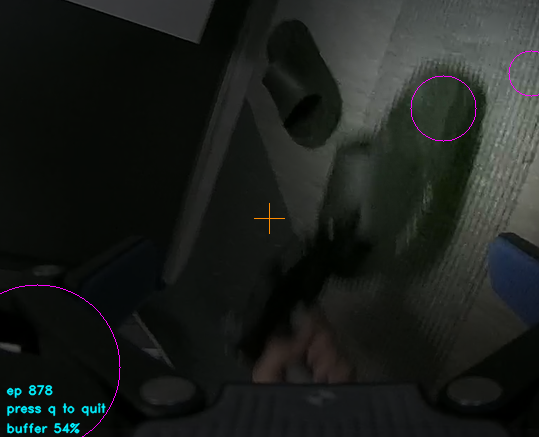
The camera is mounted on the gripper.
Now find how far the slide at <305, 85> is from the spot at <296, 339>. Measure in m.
0.472
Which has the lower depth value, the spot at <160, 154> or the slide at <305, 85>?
slide at <305, 85>
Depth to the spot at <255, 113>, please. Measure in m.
1.048
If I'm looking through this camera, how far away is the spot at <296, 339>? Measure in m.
0.502
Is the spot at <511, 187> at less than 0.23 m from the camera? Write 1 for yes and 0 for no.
0
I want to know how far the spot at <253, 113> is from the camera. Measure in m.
1.048
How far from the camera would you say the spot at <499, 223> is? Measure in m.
0.559
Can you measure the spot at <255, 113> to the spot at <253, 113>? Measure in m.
0.003
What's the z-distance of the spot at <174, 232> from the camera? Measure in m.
1.286
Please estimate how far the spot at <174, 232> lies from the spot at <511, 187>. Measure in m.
0.895
